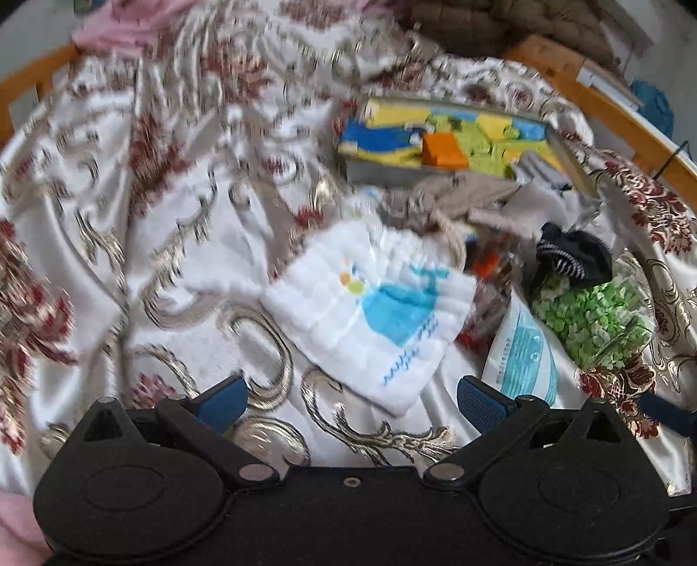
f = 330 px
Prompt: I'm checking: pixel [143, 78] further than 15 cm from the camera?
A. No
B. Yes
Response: B

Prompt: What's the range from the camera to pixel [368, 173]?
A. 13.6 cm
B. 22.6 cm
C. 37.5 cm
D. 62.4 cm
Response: C

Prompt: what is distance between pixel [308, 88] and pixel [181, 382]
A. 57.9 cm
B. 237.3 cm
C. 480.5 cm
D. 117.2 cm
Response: A

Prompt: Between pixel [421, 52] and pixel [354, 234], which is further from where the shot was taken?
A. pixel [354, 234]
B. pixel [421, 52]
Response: B

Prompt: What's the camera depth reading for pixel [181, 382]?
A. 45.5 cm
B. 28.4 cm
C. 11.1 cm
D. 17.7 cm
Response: D

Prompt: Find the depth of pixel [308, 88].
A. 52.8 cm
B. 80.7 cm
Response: A

